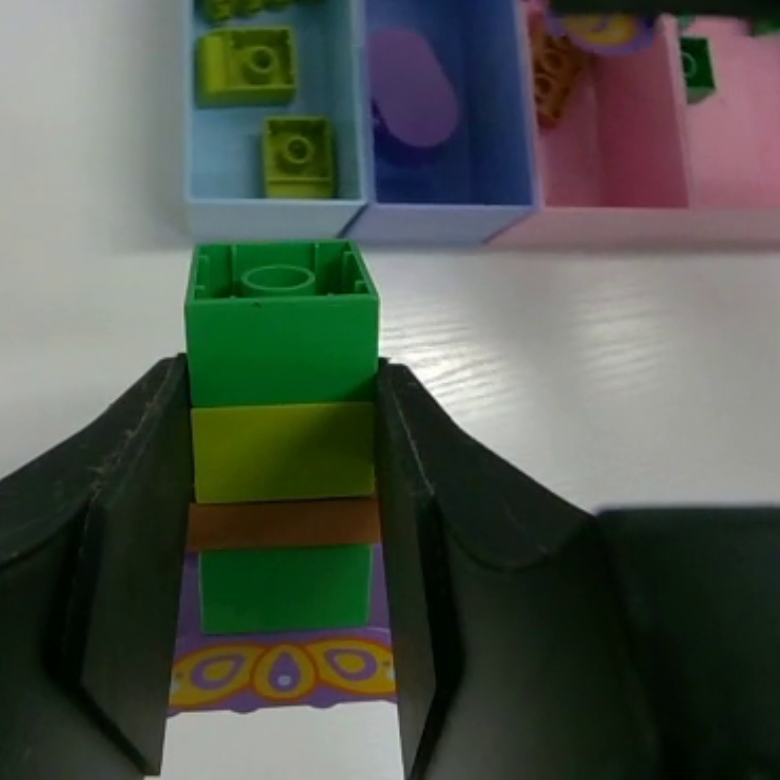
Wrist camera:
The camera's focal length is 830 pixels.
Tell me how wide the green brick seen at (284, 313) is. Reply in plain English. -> 3.0 centimeters or so.
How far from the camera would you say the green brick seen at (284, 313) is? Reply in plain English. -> 13.2 centimeters.
